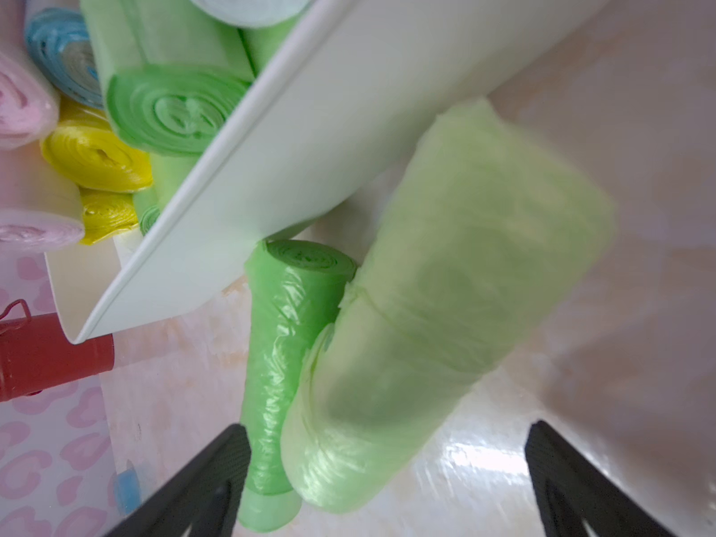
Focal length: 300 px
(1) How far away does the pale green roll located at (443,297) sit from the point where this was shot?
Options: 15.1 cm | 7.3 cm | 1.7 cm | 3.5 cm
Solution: 7.3 cm
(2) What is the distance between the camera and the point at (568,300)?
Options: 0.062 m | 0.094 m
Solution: 0.094 m
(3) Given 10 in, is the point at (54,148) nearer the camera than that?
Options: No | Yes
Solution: Yes
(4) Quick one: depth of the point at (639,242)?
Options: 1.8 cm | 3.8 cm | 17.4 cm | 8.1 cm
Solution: 8.1 cm
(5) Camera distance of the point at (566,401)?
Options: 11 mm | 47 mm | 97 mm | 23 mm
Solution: 97 mm
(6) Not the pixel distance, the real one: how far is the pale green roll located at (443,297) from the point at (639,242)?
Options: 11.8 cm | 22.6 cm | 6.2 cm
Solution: 6.2 cm
